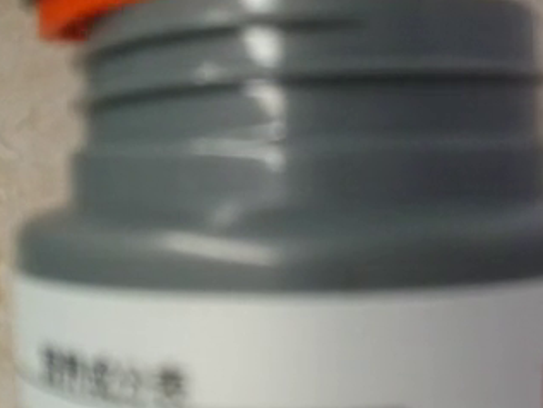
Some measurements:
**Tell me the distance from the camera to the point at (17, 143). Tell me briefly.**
Depth: 43.3cm.

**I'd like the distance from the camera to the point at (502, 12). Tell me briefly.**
Around 6.2cm.

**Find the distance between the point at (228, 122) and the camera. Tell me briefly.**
Somewhere near 6.0cm.

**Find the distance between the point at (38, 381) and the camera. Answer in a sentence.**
That's 6.4cm.

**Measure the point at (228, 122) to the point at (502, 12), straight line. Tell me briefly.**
Roughly 2.2cm.

